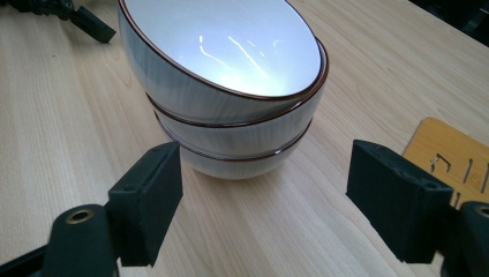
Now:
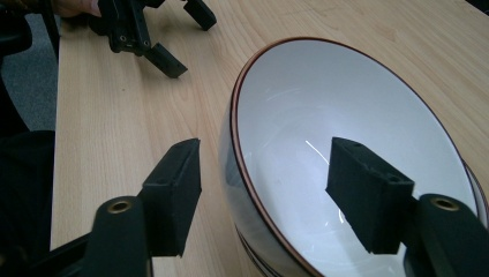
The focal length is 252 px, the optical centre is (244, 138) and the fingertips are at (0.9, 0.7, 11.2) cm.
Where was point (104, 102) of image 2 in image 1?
[33, 67]
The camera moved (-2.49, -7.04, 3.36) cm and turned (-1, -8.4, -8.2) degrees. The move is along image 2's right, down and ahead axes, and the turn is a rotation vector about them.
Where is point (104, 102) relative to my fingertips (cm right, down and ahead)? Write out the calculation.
In image 1: (33, 67)
Lens distortion: small
With the camera's turn undone = (33, 67) rotated by (1, 8.4, 8.2) degrees = (99, 45)
Shift in y = 45 - 102 = -57 px
Pixels from centre = 45 - 138 = -93 px
Depth = (focal length · move down - pixels from centre · move ahead) / shift = (252 · (-7.04) - (-93) · 3.36) / (-57) = (-1774.08 - (-312.48)) / (-57) = -1461.6 / (-57) = 25.6 cm
Right of the camera = (x - centre x) · depth / focal length = (104 - 244) · 25.6 / 252 = -14.2 cm
Down from the camera = (y - centre y) · depth / focal length = (102 - 138) · 25.6 / 252 = -3.7 cm
Offset = (right, down, depth) - fingertips = (-14.2, -3.7, 25.6) - (0.9, 0.7, 11.2) = (-15.1, -4.4, 14.4) cm
Is that point where the fingertips would close? no
